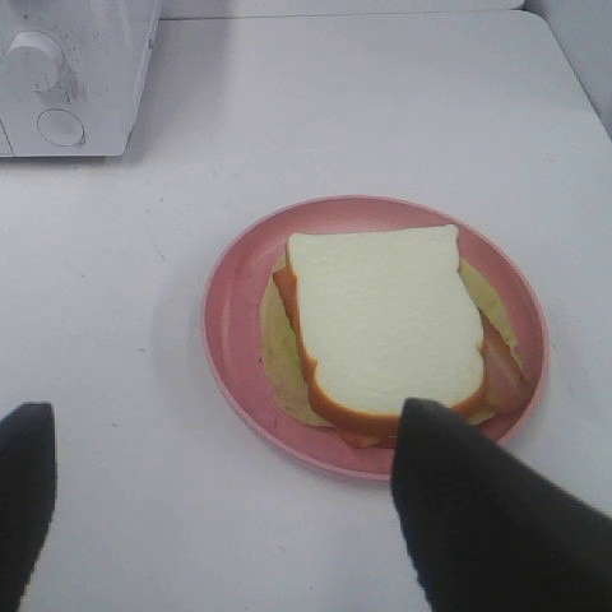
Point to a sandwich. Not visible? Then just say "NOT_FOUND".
(x=384, y=320)

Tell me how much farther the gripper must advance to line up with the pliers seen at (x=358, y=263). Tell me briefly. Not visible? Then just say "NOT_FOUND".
NOT_FOUND

